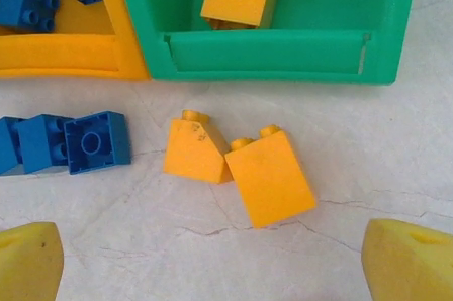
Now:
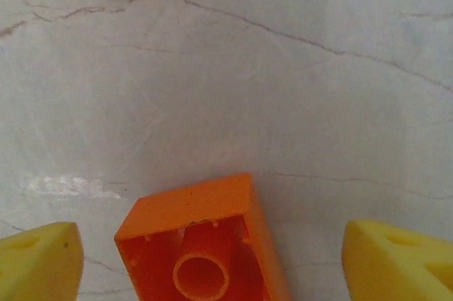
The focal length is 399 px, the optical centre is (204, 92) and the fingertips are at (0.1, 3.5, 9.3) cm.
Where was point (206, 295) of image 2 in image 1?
out of view
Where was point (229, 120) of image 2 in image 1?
[328, 292]
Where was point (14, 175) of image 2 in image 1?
out of view
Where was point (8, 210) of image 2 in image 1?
out of view
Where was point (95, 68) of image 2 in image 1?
[259, 256]
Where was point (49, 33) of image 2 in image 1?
[238, 236]
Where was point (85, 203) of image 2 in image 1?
out of view
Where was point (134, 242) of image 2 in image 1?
out of view
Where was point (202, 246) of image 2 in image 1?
out of view
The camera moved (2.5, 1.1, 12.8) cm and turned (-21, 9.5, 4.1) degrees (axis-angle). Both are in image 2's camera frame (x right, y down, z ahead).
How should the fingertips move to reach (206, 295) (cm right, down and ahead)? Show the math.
Same point in image 1: out of view, so can't triangulate
Depth ≈ 9.2 cm
Right of the camera = (x - centre x) * depth / focal length = (206 - 204) * 9.2 / 399 = 0.0 cm
Down from the camera = (y - centre y) * depth / focal length = (295 - 92) * 9.2 / 399 = 4.7 cm
From the fingertips = (right, down, depth) - fingertips = (0.0, 4.7, 9.2) - (0.1, 3.5, 9.3) = (-0.1, 1.2, -0.1) cm
Would closing now pinch that exact spot? maybe
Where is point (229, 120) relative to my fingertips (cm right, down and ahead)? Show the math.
Same point in image 1: (328, 292)
Lens distortion: small, but the shift is too small to rely on once the turn is undone
Depth ≈ 10.3 cm
Right of the camera = (x - centre x) * depth / focal length = (229 - 204) * 10.3 / 399 = 0.6 cm
Down from the camera = (y - centre y) * depth / focal length = (120 - 92) * 10.3 / 399 = 0.7 cm
From the fingertips = (right, down, depth) - fingertips = (0.6, 0.7, 10.3) - (0.1, 3.5, 9.3) = (0.5, -2.8, 1.0) cm
Would closing now pinch that exact spot? no
